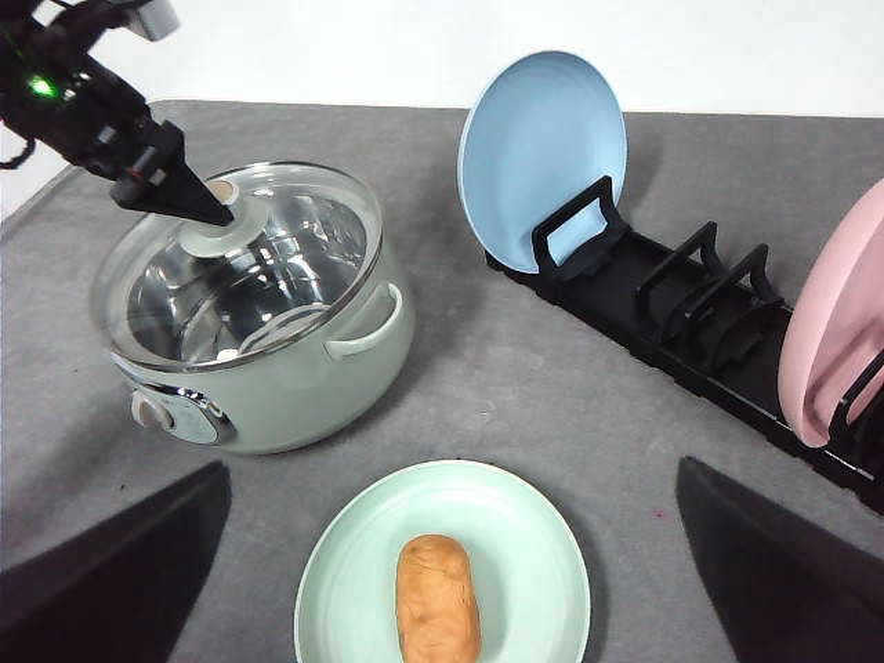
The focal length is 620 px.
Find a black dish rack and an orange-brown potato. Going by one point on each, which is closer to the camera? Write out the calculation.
Black dish rack: pixel (691, 325), depth: about 49.8 cm
Orange-brown potato: pixel (438, 598), depth: about 39.2 cm
Depths: 39.2 < 49.8
Closer to the camera: orange-brown potato
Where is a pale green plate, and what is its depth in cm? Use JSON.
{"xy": [347, 582], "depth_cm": 45.4}
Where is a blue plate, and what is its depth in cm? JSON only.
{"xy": [542, 158], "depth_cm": 60.3}
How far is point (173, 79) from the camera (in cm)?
103.0
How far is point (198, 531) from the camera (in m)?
0.098
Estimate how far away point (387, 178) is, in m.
0.798
